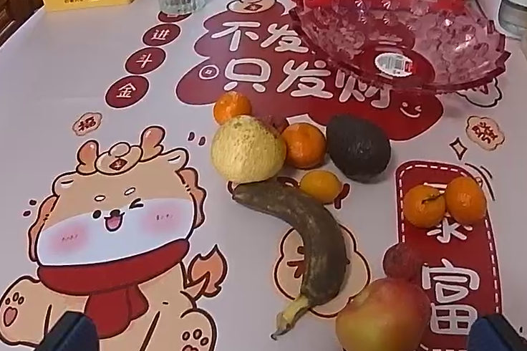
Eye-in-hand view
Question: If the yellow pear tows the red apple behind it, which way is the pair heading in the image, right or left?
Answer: Left

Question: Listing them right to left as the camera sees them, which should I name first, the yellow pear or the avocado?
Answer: The avocado

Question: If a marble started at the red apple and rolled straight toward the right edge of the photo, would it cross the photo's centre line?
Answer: No

